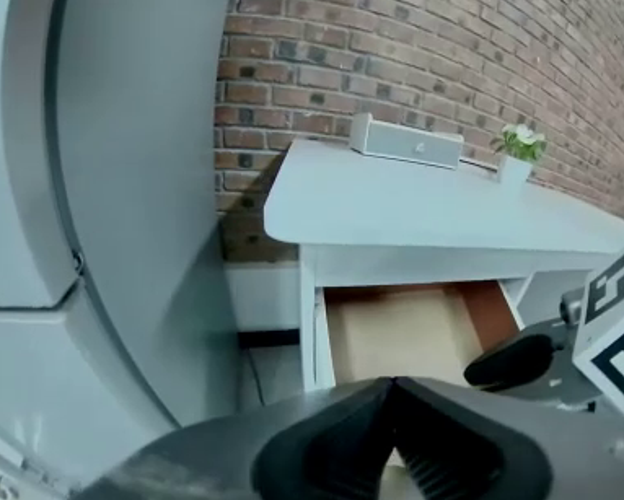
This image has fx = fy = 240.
Of the two, the point at column 585, row 337 and the point at column 346, row 207, the one nearest the camera is the point at column 585, row 337.
Judging by eye, the point at column 514, row 201 is 31 cm from the camera.
Given the point at column 548, row 179 and the point at column 295, row 186, the farther one from the lens is the point at column 548, row 179.
Of the point at column 540, row 324 and the point at column 430, row 176, the one with the larger depth is the point at column 430, row 176.
The point at column 540, row 324 and the point at column 514, row 201 are 25 cm apart.
The point at column 346, row 207 and the point at column 430, row 176 sit about 26 cm from each other.
